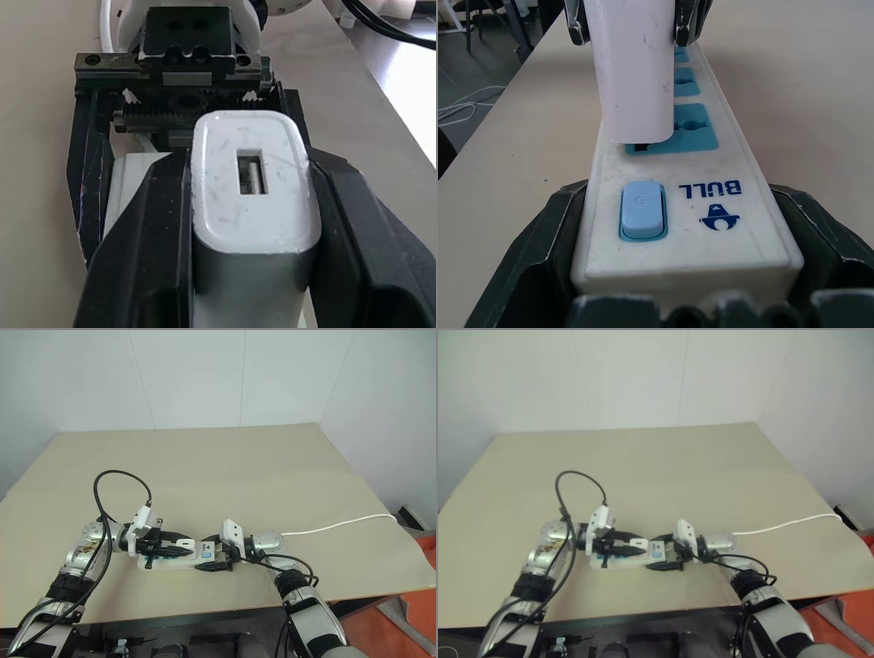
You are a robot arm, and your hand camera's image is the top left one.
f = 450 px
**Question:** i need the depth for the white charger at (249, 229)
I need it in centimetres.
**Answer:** 7.6 centimetres

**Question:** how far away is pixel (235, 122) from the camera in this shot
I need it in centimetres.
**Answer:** 9.4 centimetres

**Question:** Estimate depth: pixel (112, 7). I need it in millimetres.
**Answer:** 313 millimetres

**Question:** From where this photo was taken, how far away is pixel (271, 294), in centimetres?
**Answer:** 8.2 centimetres

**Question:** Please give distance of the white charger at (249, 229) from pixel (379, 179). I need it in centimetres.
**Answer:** 15.4 centimetres

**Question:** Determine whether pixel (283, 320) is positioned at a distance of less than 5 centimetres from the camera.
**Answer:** No

